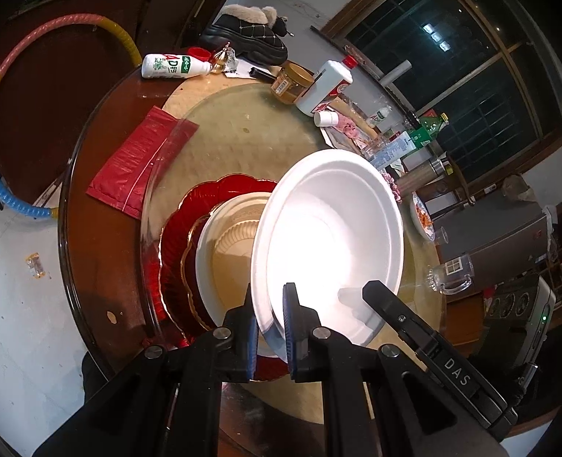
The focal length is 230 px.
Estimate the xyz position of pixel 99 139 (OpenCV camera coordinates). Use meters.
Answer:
(-0.248, -0.125, 0.216)

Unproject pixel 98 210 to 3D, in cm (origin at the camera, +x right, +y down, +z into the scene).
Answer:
(-20.6, -2.1, 19.3)

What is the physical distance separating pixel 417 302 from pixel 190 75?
0.791 m

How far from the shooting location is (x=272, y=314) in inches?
3.75

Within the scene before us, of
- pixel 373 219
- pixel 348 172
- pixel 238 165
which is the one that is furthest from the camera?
pixel 238 165

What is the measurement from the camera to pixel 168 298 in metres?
0.144

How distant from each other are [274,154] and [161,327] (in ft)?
1.113

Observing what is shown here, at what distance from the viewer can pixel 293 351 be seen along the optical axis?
7.2cm

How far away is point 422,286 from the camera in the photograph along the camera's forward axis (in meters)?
0.597

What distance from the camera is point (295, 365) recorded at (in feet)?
0.219

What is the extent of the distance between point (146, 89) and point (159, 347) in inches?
16.36

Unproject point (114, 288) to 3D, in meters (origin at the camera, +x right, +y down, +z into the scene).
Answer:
(-0.171, 0.062, 0.179)

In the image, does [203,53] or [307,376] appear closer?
[307,376]

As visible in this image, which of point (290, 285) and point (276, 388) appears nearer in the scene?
point (290, 285)

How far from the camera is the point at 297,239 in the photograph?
0.495 feet

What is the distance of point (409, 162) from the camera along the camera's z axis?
156.5 cm

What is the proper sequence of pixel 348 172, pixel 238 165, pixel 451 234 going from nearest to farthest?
1. pixel 348 172
2. pixel 238 165
3. pixel 451 234

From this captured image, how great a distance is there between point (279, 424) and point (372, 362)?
0.256 metres

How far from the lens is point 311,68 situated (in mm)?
1342

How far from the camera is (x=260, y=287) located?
93 millimetres

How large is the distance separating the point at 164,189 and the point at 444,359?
0.313 metres

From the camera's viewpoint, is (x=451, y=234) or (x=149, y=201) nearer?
(x=149, y=201)

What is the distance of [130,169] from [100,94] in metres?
0.206
